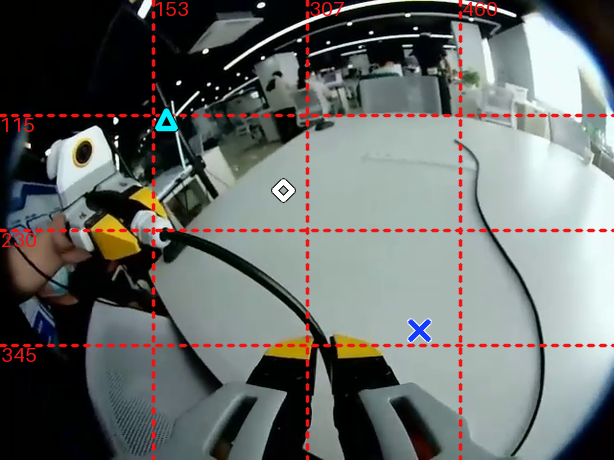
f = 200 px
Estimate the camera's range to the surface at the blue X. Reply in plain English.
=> Close to 18.9 cm.
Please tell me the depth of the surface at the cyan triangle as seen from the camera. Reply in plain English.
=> That's 46.3 cm.
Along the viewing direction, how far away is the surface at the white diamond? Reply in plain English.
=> The camera is 51.8 cm from the surface at the white diamond.
